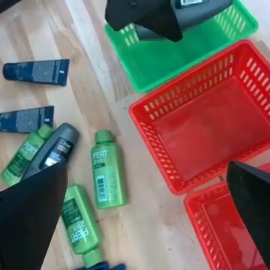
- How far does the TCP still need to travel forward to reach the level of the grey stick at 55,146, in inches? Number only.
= 7.8
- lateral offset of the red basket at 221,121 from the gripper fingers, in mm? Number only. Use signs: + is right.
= 103
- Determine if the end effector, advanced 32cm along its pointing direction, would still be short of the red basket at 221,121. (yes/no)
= No
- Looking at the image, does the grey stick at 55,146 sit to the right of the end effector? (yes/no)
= No
